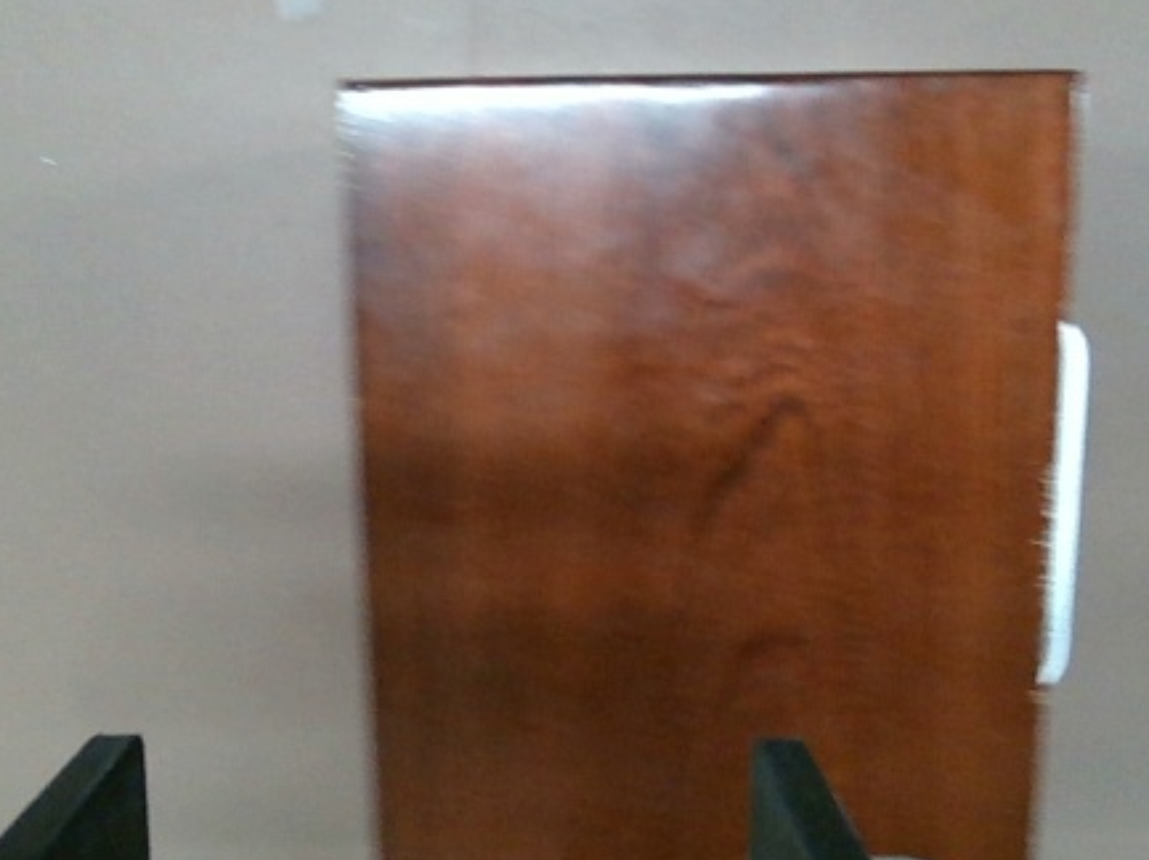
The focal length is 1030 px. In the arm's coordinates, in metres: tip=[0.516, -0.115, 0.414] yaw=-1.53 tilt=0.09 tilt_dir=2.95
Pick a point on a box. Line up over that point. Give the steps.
Box: pixel (707, 526)
Where the gripper would land: (498, 447)
Error right in the picture ≈ 0.075 m
Error up in the picture ≈ -0.031 m
Picture right, in the arm's axes = (cos(yaw), sin(yaw)) = (cos(-1.53), sin(-1.53)) = (0.041, -0.999)
Picture up, in the arm's axes = (-sin(yaw), cos(yaw)) = (0.999, 0.041)
Move = error right × picture right + error up × picture up = 0.075 × (0.041, -0.999) + (-0.031) × (0.999, 0.041) = (-0.028, -0.076) m
New position = tip + move = (0.516, -0.115) + (-0.028, -0.076) = (0.488, -0.191) m
Length of the move = √((-0.028)² + (-0.076)²) = 0.081 m
Lined up to begin with (within 0.02 m)? 0.081 ≥ 0.02, so no
